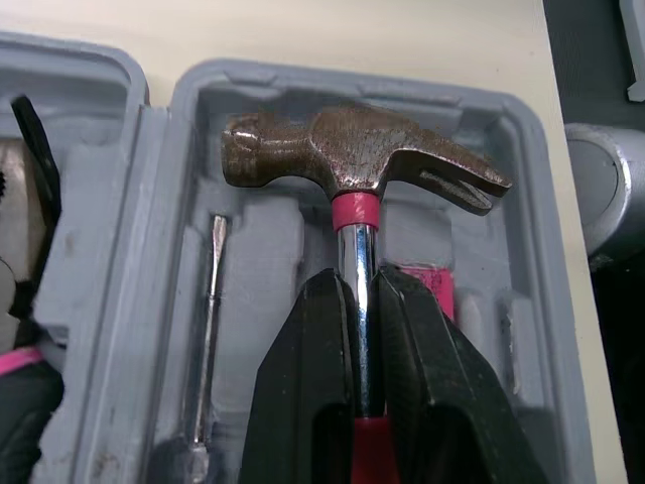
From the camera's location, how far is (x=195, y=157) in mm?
121

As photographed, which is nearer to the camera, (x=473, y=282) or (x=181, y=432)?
(x=181, y=432)

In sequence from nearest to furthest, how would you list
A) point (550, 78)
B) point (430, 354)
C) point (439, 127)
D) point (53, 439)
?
1. point (430, 354)
2. point (53, 439)
3. point (439, 127)
4. point (550, 78)

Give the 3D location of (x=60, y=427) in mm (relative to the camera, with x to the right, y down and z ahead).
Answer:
(-64, 45, 95)

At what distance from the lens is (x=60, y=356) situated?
0.103 meters

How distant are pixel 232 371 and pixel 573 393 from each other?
0.309 ft

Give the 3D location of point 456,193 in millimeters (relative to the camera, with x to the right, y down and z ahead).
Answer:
(36, -13, 109)

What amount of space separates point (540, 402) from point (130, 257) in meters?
0.122

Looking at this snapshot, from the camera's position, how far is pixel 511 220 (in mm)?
133

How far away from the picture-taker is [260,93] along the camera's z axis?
12.7 cm

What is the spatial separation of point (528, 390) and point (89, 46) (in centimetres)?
16.6

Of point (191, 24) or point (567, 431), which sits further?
point (191, 24)

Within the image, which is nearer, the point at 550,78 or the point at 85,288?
the point at 85,288

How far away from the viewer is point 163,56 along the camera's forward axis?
5.70 inches

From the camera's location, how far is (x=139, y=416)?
0.095 metres

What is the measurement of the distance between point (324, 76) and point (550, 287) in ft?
0.317

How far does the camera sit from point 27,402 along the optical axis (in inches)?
3.73

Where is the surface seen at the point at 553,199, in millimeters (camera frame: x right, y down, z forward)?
(74, -14, 127)

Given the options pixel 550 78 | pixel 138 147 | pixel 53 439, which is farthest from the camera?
pixel 550 78

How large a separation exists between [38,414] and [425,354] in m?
0.094

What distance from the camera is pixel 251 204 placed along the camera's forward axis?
0.391 ft

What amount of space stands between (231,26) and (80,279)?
10.9cm

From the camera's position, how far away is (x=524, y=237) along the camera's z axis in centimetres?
12.9
